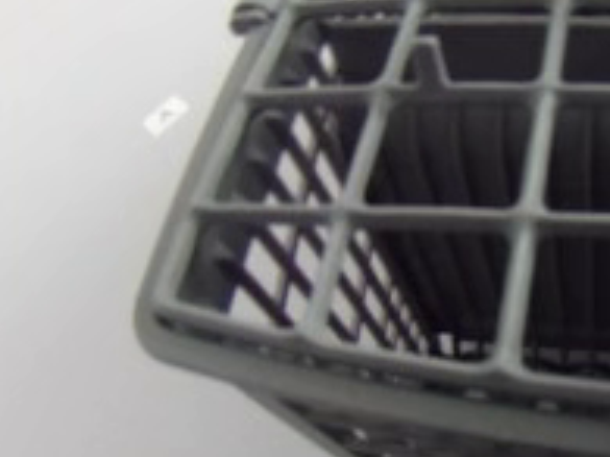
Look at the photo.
Estimate the real-world distance between the point at (186, 114) and the point at (117, 436).
(a) 242 mm
(b) 129 mm
=> (b) 129 mm
What's the camera's distance to the point at (35, 211)?
(a) 290 mm
(b) 422 mm
(c) 136 mm
(d) 199 mm
=> (a) 290 mm
How far does the point at (117, 436) lie from the point of view of this shot?
(a) 316 mm
(b) 215 mm
(c) 100 mm
(d) 146 mm
=> (b) 215 mm
